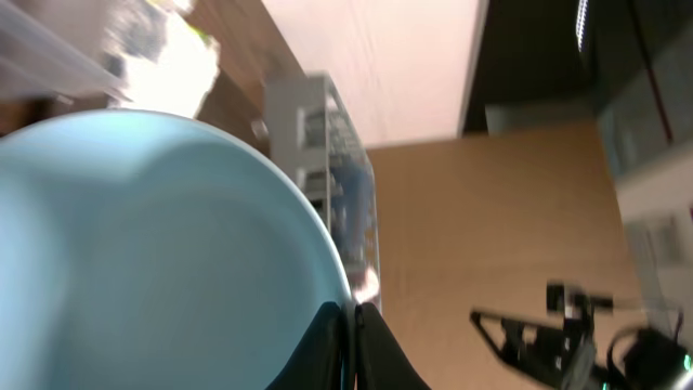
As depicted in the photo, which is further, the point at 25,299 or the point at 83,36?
the point at 83,36

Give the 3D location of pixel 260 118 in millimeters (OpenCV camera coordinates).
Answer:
(-128, -110, 505)

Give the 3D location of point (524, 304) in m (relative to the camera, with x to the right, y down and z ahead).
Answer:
(0.487, 0.304, 0.971)

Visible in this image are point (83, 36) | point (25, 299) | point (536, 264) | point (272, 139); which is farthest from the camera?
point (536, 264)

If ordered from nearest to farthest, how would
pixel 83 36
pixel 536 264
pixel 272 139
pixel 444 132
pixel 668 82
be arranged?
pixel 83 36 → pixel 272 139 → pixel 536 264 → pixel 444 132 → pixel 668 82

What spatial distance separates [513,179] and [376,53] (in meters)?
0.602

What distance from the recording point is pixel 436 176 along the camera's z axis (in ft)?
3.676

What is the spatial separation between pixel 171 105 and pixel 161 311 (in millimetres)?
229

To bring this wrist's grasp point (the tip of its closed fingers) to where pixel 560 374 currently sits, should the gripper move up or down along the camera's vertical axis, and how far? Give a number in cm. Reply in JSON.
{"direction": "down", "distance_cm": 14.8}

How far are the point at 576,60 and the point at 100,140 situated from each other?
1058 mm

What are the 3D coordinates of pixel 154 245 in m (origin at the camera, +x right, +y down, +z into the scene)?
(-0.071, 0.018, 0.128)

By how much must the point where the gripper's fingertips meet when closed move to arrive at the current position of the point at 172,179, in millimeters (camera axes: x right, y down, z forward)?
(-59, -39, 24)

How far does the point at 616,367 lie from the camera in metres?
0.405

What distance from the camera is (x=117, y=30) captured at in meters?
0.196

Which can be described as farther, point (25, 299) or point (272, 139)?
point (272, 139)

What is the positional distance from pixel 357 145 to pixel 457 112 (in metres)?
0.378

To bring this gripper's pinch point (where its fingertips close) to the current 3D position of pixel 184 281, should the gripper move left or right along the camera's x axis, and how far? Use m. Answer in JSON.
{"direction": "left", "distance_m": 0.060}

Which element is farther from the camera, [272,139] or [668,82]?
[668,82]

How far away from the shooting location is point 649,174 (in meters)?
1.529

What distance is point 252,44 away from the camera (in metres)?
0.524

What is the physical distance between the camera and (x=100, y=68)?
0.146 meters

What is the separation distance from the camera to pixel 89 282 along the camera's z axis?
123mm

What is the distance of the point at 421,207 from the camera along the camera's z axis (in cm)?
110.9

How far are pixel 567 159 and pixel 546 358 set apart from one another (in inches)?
32.89

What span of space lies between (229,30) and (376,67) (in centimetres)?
38.5

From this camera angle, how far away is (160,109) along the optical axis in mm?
292

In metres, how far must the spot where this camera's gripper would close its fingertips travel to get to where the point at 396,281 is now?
1.018
